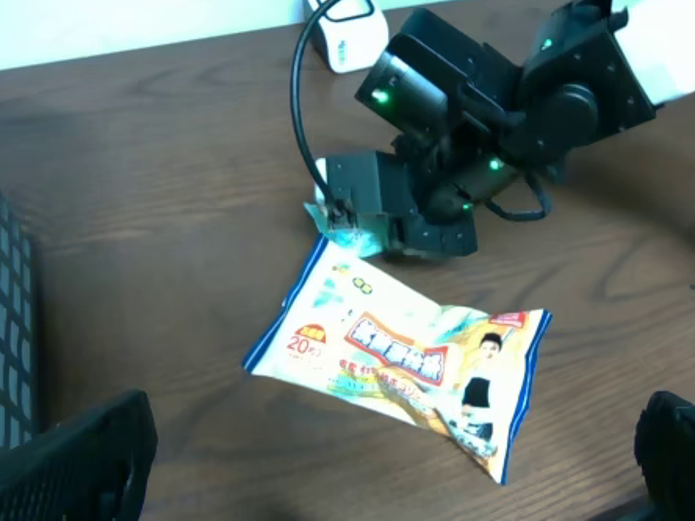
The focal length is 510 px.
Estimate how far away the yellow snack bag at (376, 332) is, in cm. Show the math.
Physical span ≈ 21.8 cm
Edges: (290, 294), (528, 399)
Apparent span = √((528 − 290)² + (399 − 294)²) = 260 px
Distance = focal length × physical span / apparent span = 510 × 21.8 / 260 = 42.8 cm
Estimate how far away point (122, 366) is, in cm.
41.1
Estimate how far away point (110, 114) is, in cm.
60.2
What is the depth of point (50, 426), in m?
0.38
